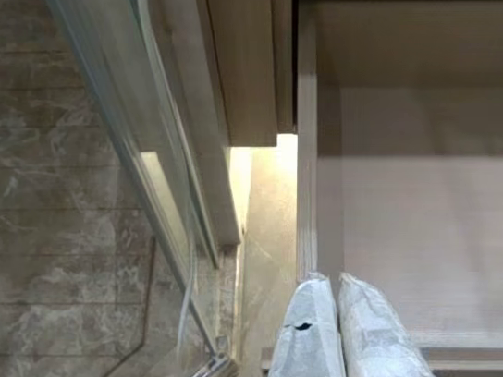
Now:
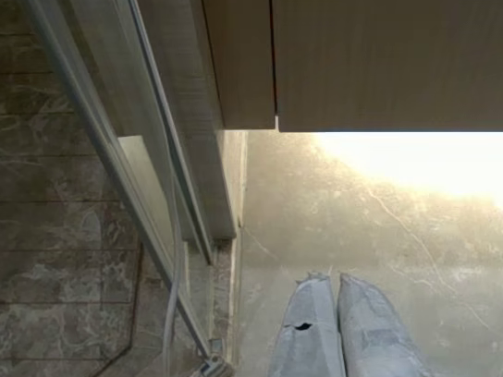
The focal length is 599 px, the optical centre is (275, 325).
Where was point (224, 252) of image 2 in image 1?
[229, 257]
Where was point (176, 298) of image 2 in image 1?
[189, 300]
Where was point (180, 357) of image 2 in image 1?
[189, 353]
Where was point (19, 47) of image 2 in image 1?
[37, 64]
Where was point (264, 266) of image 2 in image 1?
[266, 270]
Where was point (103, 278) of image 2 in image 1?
[117, 281]
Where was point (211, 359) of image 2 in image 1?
[217, 356]
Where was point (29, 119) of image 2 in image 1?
[46, 132]
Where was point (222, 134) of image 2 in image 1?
[229, 150]
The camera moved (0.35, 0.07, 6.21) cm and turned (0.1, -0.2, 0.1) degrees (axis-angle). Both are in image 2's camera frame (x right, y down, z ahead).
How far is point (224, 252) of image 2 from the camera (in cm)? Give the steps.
Match in image 1: (229, 257)
Lens distortion: small
Without the rotation = (229, 257) rotated by (-0.1, 0.2, -0.1) degrees = (231, 258)
Parallax in x = 231 - 224 = 7 px, too small to triangulate
Estimated depth: about 72.5 cm
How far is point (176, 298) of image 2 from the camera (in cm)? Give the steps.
Match in image 1: (189, 300)
Lens distortion: small
Without the rotation = (189, 300) rotated by (-0.1, 0.2, -0.1) degrees = (191, 301)
Parallax in x = 191 - 176 = 15 px
Pixels from centre = 191 - 275 = -84 px
Depth = (focal length * move right - pixels from centre * move ahead) / parallax = (599 * 0.35 - (-84) * 6.21) / 15 = (209.65 - (-521.64)) / 15 = 731.29 / 15 = 48.8 cm
